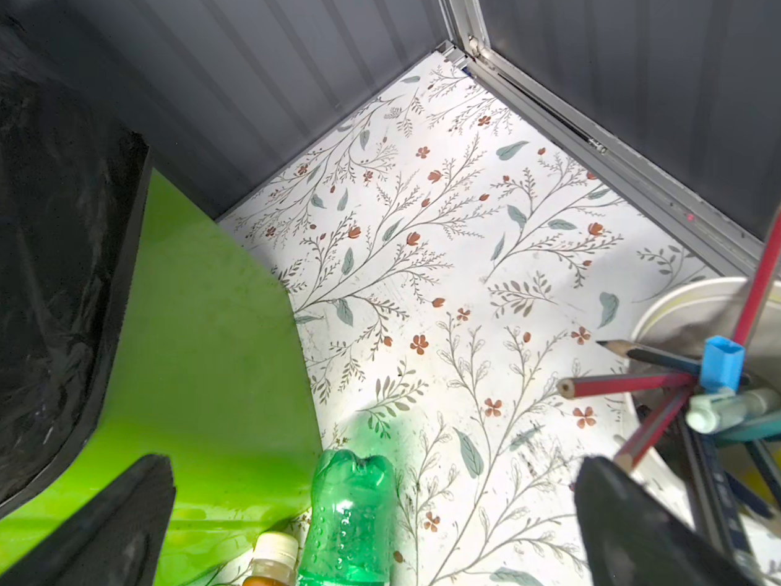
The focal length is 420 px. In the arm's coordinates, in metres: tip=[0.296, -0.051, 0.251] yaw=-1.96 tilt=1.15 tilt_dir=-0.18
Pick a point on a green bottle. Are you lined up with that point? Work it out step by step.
Green bottle: at (348, 545)
Spot straight below the gripper: (530, 537)
Error right in the picture: about -0.105 m
Error up in the picture: about -0.002 m
Picture right, in the arm's axes = (cos(yaw), sin(yaw)) = (cos(-1.96), sin(-1.96)) = (-0.379, -0.925)
Picture up, in the arm's axes = (-sin(yaw), cos(yaw)) = (0.925, -0.379)
Move = error right * picture right + error up * picture up = -0.105 * (-0.379, -0.925) + (-0.002) * (0.925, -0.379) = (0.038, 0.098) m
Target = tip + move = (0.296, -0.051) + (0.038, 0.098) = (0.334, 0.047) m
Length of the move = sqrt(0.038^2 + 0.098^2) = 0.105 m
Lined up (within 0.02 m)? 0.105 >= 0.02, so no
